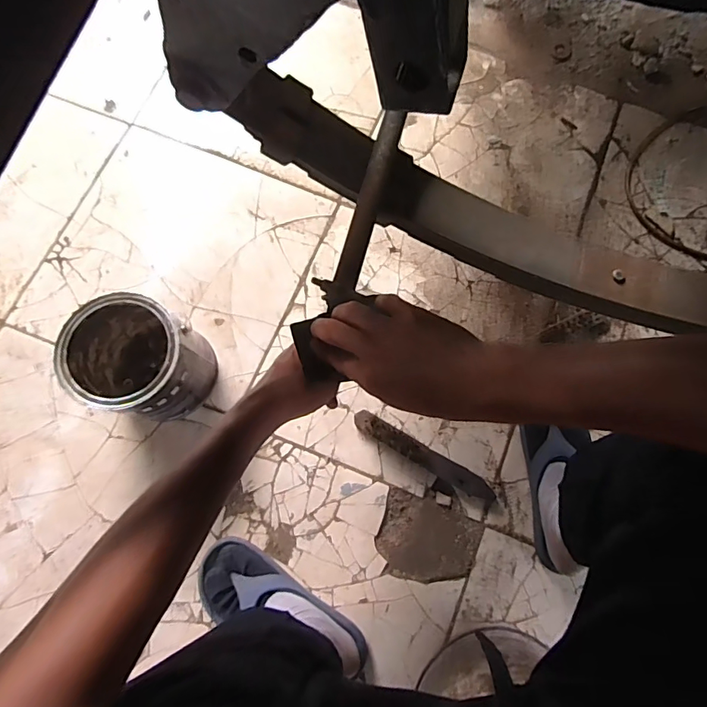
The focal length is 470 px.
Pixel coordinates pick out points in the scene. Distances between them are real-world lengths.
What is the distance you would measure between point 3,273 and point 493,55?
36.87 inches

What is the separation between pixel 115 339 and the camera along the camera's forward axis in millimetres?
705

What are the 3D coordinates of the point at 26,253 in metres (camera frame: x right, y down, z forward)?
(-0.528, -0.163, 0.808)

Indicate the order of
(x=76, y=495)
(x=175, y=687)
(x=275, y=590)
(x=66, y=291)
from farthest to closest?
1. (x=66, y=291)
2. (x=76, y=495)
3. (x=275, y=590)
4. (x=175, y=687)

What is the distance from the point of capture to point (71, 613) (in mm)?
256

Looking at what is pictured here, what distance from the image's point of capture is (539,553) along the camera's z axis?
0.633m

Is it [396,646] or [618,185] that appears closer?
[396,646]

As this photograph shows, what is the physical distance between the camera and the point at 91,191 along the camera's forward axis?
2.756ft

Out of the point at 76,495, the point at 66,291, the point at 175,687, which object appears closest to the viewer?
the point at 175,687

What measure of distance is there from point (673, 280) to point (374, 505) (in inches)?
18.86

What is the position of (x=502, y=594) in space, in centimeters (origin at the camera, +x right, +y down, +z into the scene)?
(20.5, 33.2, 63.2)

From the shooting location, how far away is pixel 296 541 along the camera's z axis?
67.7 cm

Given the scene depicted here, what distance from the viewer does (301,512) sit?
27.13 inches

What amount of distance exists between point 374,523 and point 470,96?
76.5cm

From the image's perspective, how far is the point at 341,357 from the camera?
385 mm

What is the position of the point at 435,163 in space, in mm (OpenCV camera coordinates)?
(147, -339, 830)

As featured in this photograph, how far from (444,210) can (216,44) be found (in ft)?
0.845

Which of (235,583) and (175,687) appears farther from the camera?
(235,583)

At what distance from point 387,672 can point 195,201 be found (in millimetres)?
782

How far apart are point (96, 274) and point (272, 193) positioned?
315 mm

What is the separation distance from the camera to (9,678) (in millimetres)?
232

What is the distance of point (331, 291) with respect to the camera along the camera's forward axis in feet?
1.408
